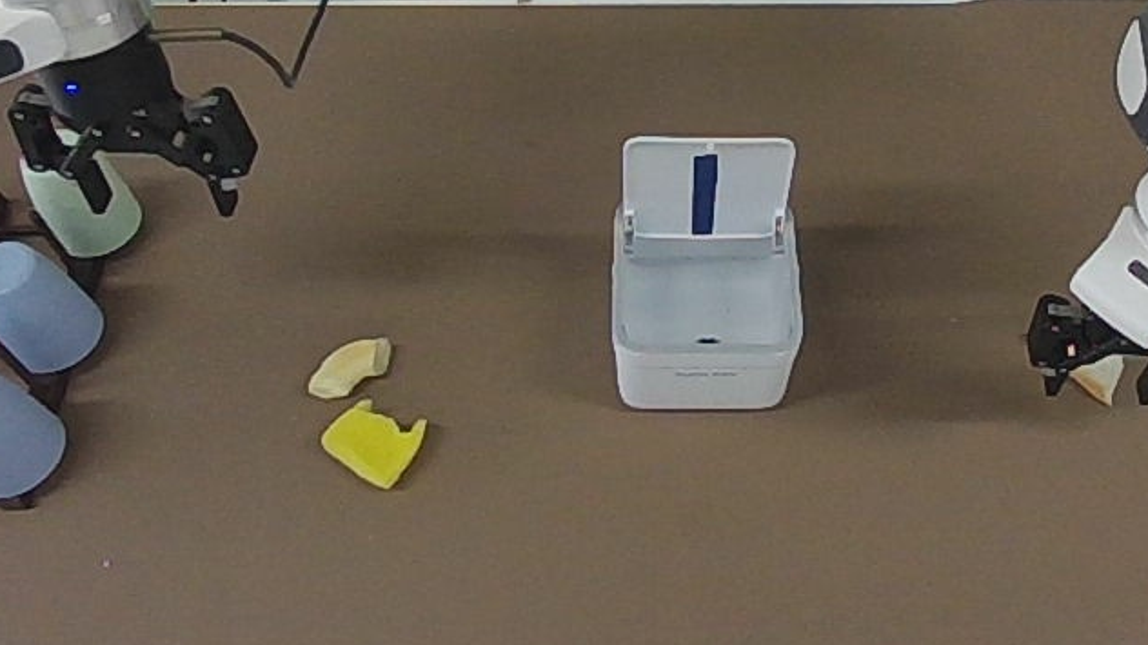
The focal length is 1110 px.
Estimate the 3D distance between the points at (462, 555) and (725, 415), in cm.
24.2
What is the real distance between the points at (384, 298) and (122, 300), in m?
0.234
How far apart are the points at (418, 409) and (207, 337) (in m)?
0.209
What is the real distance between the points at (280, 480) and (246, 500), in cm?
3.0
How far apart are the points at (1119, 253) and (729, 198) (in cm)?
32.1
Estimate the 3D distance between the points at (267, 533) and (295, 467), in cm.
5.6
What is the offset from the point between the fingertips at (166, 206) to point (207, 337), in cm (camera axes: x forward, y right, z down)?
18.0, -4.5, 11.4
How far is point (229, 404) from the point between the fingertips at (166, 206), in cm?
22.0
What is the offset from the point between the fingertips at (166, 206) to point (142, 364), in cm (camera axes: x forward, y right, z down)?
16.3, -9.5, 13.6
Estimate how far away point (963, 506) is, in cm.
90.9
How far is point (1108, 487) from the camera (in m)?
0.920
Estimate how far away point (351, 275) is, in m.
1.025
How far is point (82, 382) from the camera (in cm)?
95.5
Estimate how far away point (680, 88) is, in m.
1.172
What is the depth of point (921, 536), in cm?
89.4
